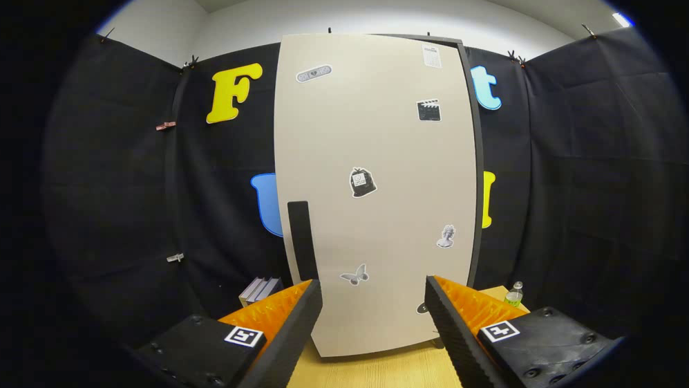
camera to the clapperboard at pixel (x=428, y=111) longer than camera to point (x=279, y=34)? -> no
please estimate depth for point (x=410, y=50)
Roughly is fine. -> 33 centimetres
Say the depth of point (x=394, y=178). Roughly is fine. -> 35 centimetres
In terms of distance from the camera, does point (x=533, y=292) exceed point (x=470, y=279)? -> yes
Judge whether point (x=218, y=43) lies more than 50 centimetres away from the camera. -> yes
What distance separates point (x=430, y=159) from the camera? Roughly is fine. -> 36 centimetres
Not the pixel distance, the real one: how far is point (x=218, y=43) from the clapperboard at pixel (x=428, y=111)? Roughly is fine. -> 134 centimetres
